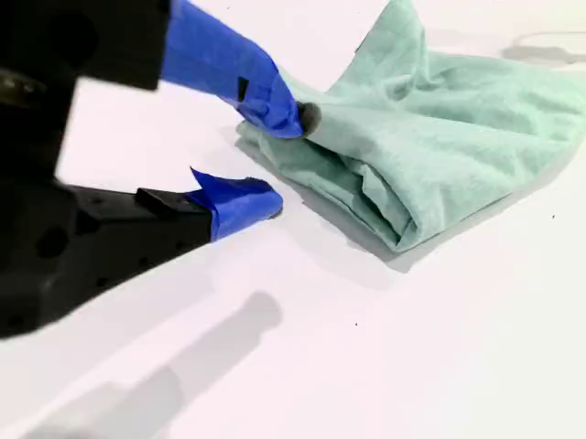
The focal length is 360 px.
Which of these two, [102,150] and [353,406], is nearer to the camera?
[353,406]

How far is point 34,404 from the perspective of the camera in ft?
0.343

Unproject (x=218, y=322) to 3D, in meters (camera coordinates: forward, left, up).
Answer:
(0.116, 0.025, -0.032)

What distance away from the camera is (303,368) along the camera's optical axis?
4.04 inches

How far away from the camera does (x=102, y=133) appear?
0.695ft

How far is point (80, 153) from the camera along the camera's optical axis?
0.656ft

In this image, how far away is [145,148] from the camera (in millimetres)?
195

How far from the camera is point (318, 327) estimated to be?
111 mm

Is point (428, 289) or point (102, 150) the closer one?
point (428, 289)

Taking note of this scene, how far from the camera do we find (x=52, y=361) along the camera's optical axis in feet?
0.371

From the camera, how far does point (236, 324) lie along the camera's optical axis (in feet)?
0.378

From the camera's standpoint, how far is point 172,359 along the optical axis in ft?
0.358

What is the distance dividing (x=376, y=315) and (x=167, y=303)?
0.231 feet

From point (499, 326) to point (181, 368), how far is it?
95mm

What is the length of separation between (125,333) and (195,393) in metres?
0.034

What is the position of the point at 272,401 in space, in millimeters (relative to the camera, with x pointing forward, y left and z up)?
(97, 6, -48)

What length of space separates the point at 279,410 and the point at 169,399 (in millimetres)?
32

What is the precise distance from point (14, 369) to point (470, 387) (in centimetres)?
13.6

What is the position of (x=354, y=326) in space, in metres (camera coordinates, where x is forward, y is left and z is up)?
(0.110, -0.018, -0.031)

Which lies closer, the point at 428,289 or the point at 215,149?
the point at 428,289

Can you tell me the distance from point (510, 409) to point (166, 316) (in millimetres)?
103
